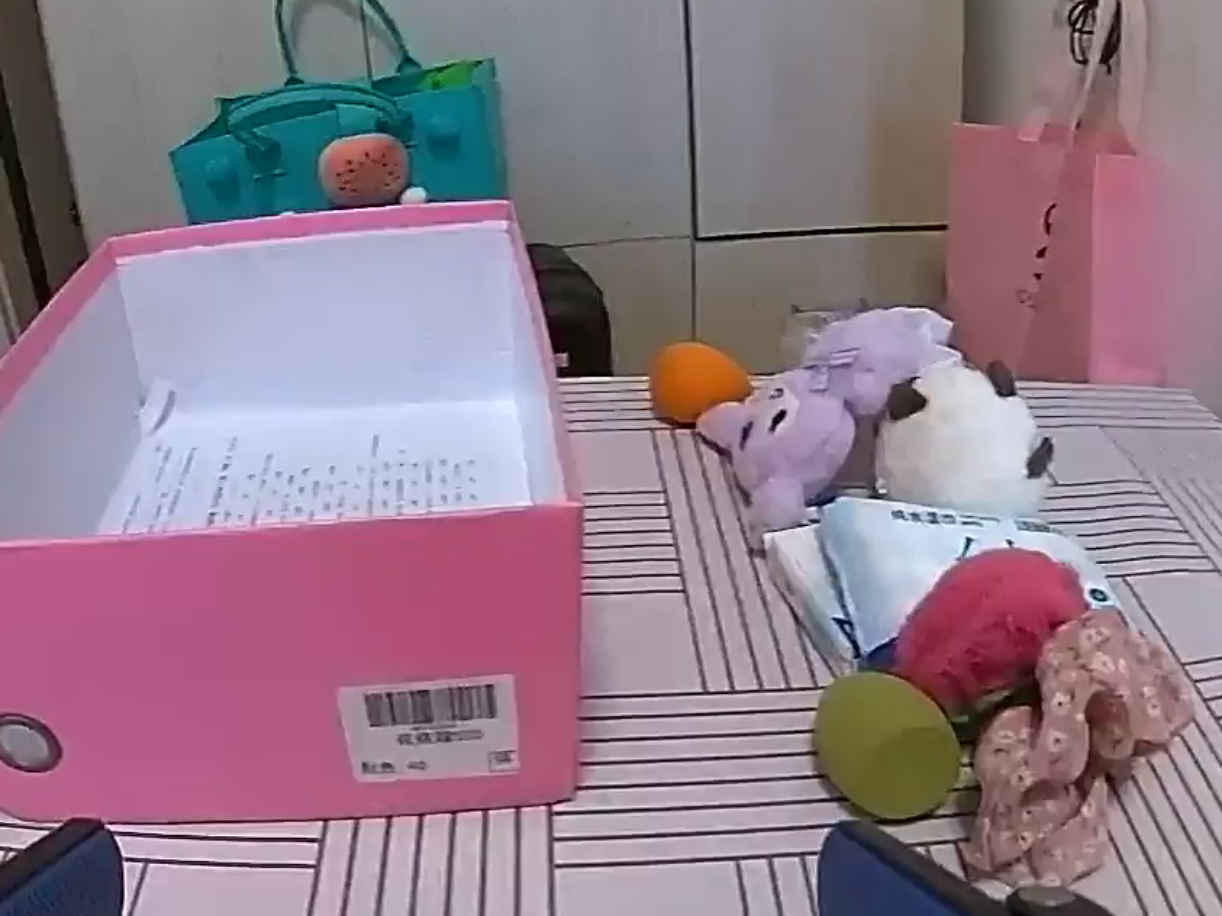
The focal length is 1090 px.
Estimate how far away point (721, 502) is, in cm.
47.6
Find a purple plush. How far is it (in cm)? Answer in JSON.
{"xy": [789, 436], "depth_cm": 43.9}
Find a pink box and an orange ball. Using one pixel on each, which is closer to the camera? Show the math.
Pink box: pixel (248, 535), depth: about 27.2 cm
Orange ball: pixel (692, 377), depth: about 51.7 cm
Depths: 27.2 < 51.7
Answer: pink box
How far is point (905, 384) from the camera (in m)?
0.420
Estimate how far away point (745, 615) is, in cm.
40.9
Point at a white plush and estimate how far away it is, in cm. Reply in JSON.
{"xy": [957, 442], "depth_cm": 40.0}
